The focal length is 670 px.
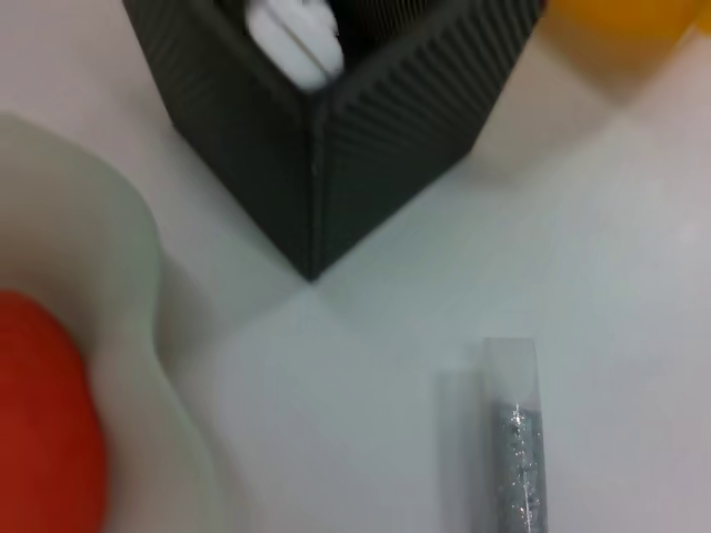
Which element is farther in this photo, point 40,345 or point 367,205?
point 367,205

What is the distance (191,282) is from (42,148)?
2.46 inches

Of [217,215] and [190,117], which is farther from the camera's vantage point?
[217,215]

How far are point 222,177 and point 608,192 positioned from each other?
127mm

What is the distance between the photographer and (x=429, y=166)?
0.202m

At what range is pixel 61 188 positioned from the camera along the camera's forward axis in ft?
0.556

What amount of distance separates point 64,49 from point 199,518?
0.545ft

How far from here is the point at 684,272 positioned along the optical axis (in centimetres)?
22.0

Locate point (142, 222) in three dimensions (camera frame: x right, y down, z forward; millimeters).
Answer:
(-50, -12, 166)

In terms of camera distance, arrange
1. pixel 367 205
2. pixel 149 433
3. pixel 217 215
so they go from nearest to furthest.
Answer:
pixel 149 433
pixel 367 205
pixel 217 215

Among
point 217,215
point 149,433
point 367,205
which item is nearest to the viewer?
point 149,433

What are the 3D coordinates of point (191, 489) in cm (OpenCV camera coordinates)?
(-3.5, 4.9, 15.2)

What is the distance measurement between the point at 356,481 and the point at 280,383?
0.118 ft

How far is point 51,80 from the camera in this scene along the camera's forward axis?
229 mm

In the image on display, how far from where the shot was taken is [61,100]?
0.745ft

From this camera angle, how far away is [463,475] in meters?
0.199

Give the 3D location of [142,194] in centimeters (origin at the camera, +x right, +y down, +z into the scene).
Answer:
(-6.6, -2.4, 22.0)

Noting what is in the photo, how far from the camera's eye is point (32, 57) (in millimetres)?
231

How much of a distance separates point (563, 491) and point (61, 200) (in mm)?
160

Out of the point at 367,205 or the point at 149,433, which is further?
the point at 367,205

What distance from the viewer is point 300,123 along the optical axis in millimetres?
118

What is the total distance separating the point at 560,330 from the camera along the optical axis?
21.3 cm

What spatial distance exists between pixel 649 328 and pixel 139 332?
0.154 metres
